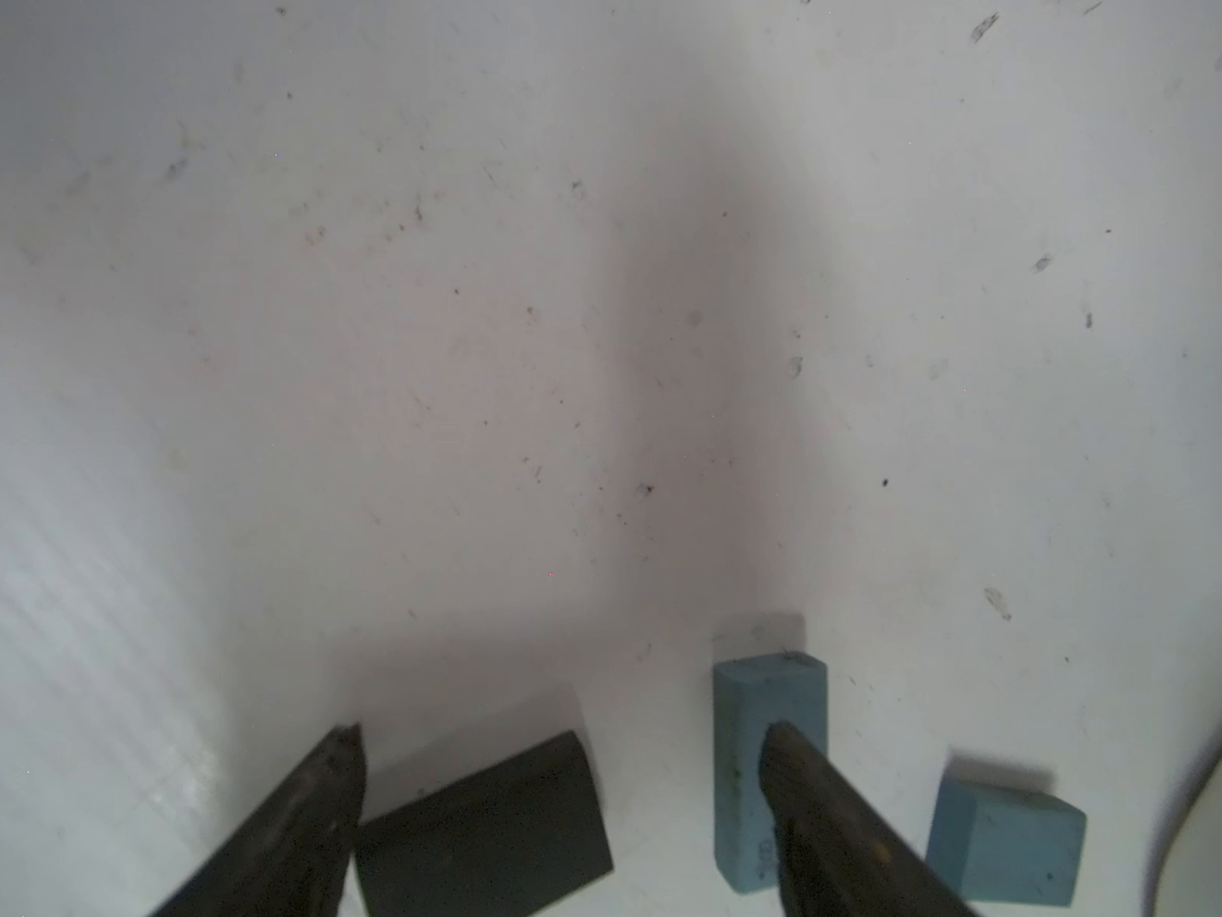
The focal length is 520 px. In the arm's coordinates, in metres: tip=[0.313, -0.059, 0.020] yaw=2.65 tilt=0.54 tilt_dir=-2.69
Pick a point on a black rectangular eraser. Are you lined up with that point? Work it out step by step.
Black rectangular eraser: at (484, 833)
Spot straight below the gripper: (536, 712)
Error right in the image ~ -0.013 m
Error up in the image ~ -0.016 m
Image right, in the arm's axes = (cos(yaw), sin(yaw)) = (cos(2.65), sin(2.65)) = (-0.882, 0.472)
Image up, in the arm's axes = (-sin(yaw), cos(yaw)) = (-0.472, -0.882)
Move = error right * image right + error up * image up = -0.013 * (-0.882, 0.472) + (-0.016) * (-0.472, -0.882) = (0.019, 0.008) m
New position = tip + move = (0.313, -0.059) + (0.019, 0.008) = (0.332, -0.051) m
Length of the move = sqrt(0.019**2 + 0.008**2) = 0.021 m
Lined up (within 0.02 m)? 0.021 >= 0.02, so no
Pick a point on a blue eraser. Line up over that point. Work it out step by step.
Blue eraser: at (767, 706)
Spot straight below the gripper: (536, 712)
Error right in the image ~ 0.049 m
Error up in the image ~ -0.002 m
Image right, in the arm's axes = (cos(yaw), sin(yaw)) = (cos(2.65), sin(2.65)) = (-0.882, 0.472)
Image up, in the arm's axes = (-sin(yaw), cos(yaw)) = (-0.472, -0.882)
Move = error right * image right + error up * image up = 0.049 * (-0.882, 0.472) + (-0.002) * (-0.472, -0.882) = (-0.042, 0.025) m
New position = tip + move = (0.313, -0.059) + (-0.042, 0.025) = (0.271, -0.034) m
Length of the move = sqrt((-0.042)**2 + 0.025**2) = 0.049 m
Lined up to begin with (within 0.02 m)? 0.049 >= 0.02, so no
